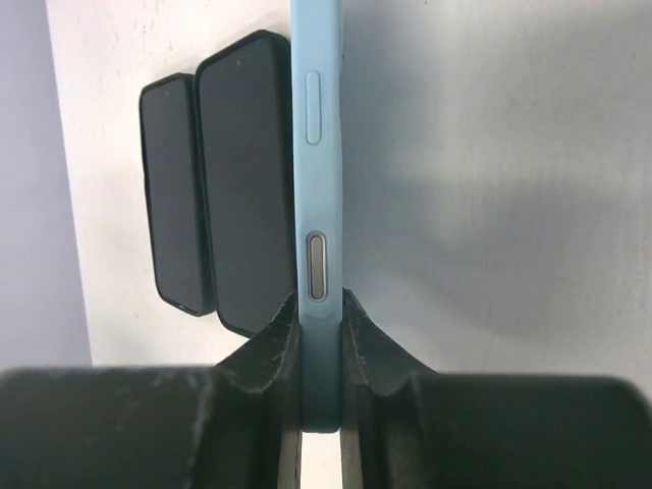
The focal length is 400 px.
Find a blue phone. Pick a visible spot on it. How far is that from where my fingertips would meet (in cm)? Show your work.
Where the fingertips would meet: at (323, 297), depth ≈ 14.9 cm
Blue phone: at (316, 17), depth ≈ 9.3 cm
Forward = object depth - fingertip depth = 9.3 - 14.9 = -5.6 cm
Right of the fingertips ≈ -0.1 cm
Down from the fingertips ≈ -7.2 cm
Distance = sqrt(forward^2 + right^2 + down^2) = sqrt((-5.6)^2 + (-0.1)^2 + (-7.2)^2) = 9.1 cm
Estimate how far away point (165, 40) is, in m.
0.26
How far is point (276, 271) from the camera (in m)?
0.20
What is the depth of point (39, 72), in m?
0.49
